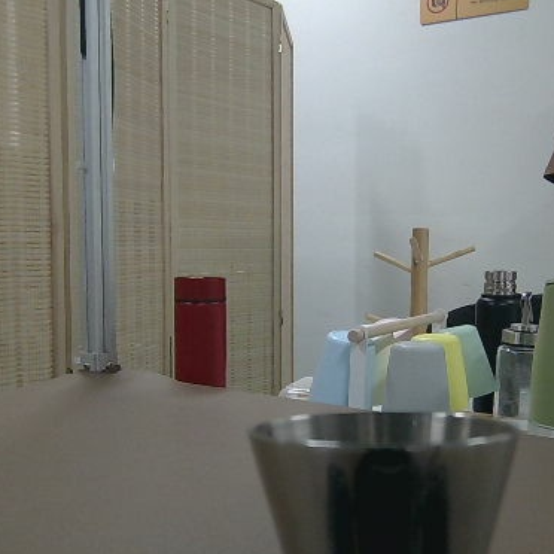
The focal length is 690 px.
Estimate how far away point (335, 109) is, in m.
2.785
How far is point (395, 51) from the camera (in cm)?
265.2
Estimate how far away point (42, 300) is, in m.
1.320
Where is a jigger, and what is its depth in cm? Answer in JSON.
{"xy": [386, 498], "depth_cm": 14.3}
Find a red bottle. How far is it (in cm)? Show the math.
Location: (200, 294)
Edge pixels: (174, 332), (225, 332)
Size in the image = 225 - 174 = 51 px
Real size ≈ 6.0 cm
Distance = focal length · real size / size in the image = 690 · 6.0 / 51 = 81.2 cm
